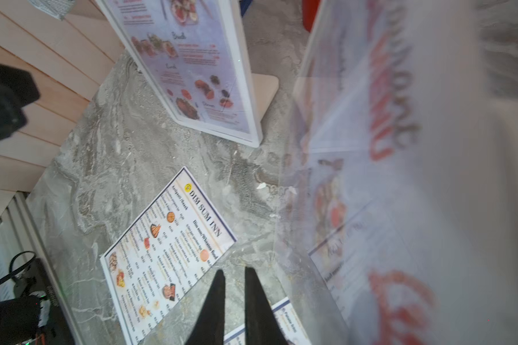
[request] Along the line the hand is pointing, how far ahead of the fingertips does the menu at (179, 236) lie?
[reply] 6.0 inches
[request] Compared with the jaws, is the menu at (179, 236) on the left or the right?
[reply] Left
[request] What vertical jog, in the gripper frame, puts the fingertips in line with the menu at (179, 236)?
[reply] 4.8 inches down
